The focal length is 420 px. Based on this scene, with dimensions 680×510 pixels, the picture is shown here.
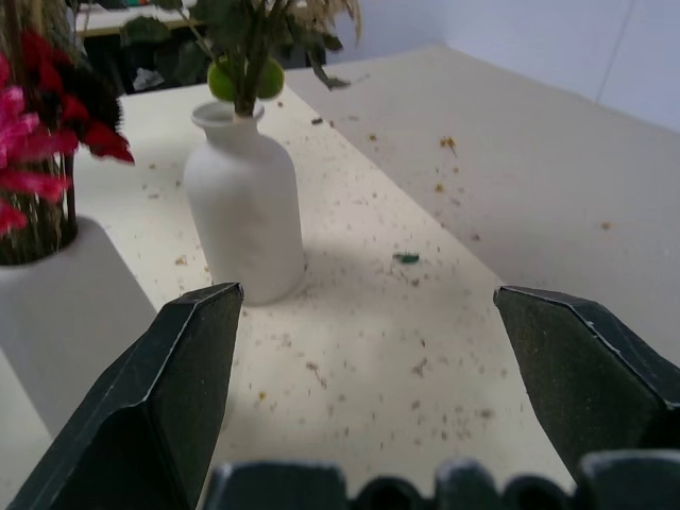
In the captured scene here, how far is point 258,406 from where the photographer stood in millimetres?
252

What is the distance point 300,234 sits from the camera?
307 millimetres

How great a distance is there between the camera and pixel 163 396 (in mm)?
60

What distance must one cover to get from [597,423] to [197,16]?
22.7 centimetres

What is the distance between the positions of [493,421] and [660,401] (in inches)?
7.96

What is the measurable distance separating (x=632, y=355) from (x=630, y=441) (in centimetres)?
1.3

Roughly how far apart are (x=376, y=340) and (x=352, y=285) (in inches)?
2.25

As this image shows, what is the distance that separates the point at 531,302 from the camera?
8.7 centimetres

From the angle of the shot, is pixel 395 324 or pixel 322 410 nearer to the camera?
pixel 322 410

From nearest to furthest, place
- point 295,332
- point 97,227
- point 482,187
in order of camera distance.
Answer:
1. point 97,227
2. point 295,332
3. point 482,187

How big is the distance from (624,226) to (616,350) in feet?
1.30

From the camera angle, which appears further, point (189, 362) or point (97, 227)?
point (97, 227)

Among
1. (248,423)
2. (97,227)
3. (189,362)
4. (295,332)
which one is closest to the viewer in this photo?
(189,362)

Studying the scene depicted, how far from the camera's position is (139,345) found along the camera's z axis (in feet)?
0.22

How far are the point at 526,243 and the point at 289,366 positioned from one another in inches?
9.28

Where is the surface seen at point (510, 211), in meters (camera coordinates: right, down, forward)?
(0.172, -0.042, 0.411)

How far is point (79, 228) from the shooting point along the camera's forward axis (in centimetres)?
15.5

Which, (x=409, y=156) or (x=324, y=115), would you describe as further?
(x=324, y=115)

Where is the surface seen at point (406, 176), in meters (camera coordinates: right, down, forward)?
(0.079, -0.087, 0.469)

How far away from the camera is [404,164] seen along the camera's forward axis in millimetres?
493

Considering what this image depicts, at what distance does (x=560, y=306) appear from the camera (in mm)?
77

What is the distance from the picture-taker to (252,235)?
0.26 metres

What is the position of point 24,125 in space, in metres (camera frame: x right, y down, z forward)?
(-0.081, -0.034, 0.108)
